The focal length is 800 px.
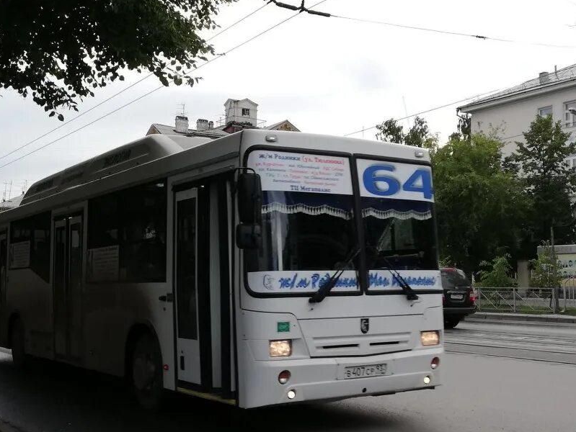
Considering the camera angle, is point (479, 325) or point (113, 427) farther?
point (479, 325)

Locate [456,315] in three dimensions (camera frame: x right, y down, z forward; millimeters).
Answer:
(4848, 2850, 22840)

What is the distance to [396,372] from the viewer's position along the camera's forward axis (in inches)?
302

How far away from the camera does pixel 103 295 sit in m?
9.83

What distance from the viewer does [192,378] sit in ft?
25.4

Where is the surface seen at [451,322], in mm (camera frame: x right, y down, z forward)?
(4748, 3086, 23052)

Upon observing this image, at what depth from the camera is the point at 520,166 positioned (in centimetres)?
5170

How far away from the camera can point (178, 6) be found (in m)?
11.7

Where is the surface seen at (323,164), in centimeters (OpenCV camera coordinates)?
(33, -48, 756)

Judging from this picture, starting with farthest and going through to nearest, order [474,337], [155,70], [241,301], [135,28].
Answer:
[474,337] > [155,70] > [135,28] > [241,301]

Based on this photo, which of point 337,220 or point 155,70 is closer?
point 337,220

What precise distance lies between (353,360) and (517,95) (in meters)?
57.4

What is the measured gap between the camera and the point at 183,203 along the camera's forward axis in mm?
8132

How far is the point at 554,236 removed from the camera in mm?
48834

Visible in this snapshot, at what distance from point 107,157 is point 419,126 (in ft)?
136

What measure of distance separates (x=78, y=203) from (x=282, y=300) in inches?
186

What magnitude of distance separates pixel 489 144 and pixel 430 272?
38525 millimetres

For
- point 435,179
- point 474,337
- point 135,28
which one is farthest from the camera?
point 435,179

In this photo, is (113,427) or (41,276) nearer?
(113,427)

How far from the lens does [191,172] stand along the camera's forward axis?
801 cm

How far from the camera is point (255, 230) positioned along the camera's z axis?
6867mm

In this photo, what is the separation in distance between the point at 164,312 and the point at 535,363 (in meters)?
7.23

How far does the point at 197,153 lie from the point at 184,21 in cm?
424
